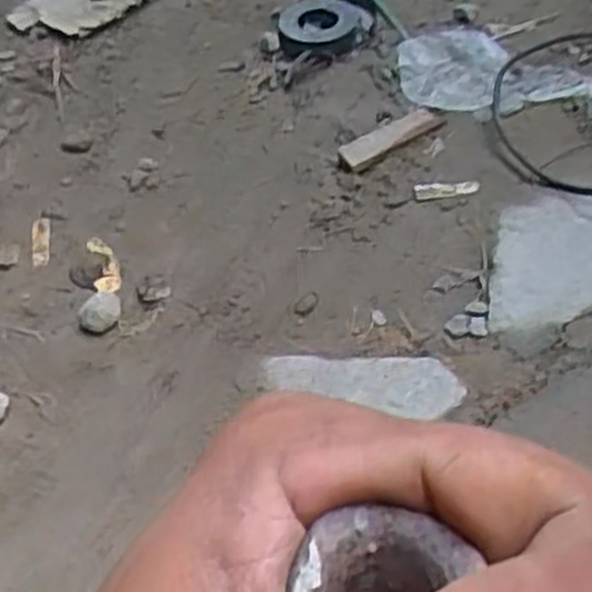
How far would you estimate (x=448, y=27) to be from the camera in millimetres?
940

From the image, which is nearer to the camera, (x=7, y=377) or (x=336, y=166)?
(x=7, y=377)

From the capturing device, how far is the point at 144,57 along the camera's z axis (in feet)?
3.115

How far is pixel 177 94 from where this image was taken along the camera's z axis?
0.906m

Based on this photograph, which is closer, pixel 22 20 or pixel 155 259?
pixel 155 259

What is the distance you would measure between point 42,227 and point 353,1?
17.52 inches

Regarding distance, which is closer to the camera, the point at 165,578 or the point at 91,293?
the point at 165,578

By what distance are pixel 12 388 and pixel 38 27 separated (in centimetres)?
50.1

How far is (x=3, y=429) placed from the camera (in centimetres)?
63.9

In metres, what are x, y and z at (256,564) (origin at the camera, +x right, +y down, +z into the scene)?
(-0.005, 0.035, 0.108)

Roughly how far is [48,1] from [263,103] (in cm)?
29.1

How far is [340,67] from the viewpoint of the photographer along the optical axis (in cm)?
90.8

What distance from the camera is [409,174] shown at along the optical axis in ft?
2.594

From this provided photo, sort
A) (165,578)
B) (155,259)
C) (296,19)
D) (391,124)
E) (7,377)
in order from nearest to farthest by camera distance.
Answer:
(165,578) < (7,377) < (155,259) < (391,124) < (296,19)

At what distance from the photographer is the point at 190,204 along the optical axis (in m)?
0.790

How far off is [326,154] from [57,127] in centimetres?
28.1

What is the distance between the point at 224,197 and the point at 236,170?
0.043 m

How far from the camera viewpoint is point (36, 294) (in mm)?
730

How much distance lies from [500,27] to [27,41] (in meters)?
0.526

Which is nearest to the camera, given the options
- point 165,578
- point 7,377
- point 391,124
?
point 165,578

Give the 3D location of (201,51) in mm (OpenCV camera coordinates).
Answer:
(-101, -263, 941)

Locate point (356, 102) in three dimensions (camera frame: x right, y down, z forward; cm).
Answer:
(6.2, -19.7, 87.8)

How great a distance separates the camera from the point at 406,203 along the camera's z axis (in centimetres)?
77.0
